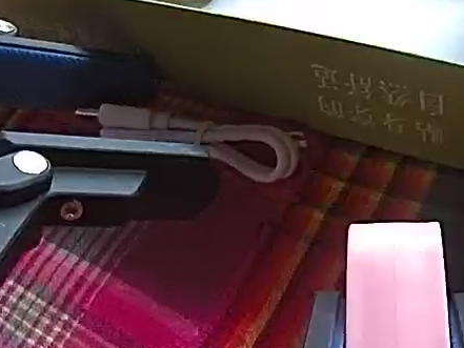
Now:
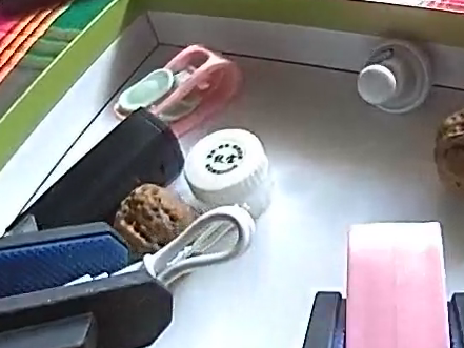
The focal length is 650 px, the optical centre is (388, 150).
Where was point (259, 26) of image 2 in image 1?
out of view
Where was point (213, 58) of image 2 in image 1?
out of view
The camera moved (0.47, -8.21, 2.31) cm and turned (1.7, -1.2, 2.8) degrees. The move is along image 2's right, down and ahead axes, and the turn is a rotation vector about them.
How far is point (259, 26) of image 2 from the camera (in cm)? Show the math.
Same point in image 1: out of view, so can't triangulate
Depth ≈ 24.9 cm
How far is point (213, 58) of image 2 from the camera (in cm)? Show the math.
Same point in image 1: out of view, so can't triangulate
Depth ≈ 23.6 cm
